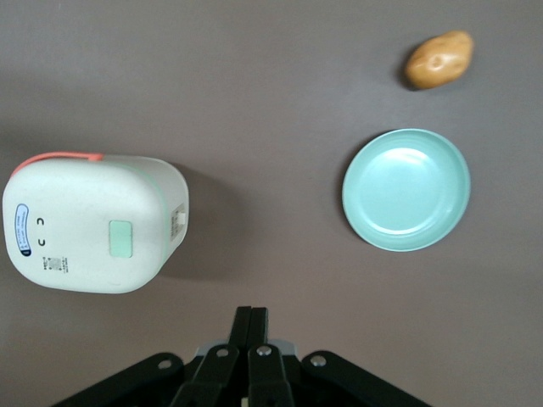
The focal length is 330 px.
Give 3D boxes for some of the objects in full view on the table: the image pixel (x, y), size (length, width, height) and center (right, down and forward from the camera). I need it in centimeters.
- white portable speaker: [73, 221]; [17.8, 15.9, 18.4]; [-21.5, 0.9, 46.3] cm
- brown potato: [443, 58]; [9.2, 6.4, 5.5]; [23.7, -20.4, 46.9] cm
- turquoise plate: [406, 189]; [19.4, 19.3, 2.2]; [21.5, -1.9, 52.5] cm

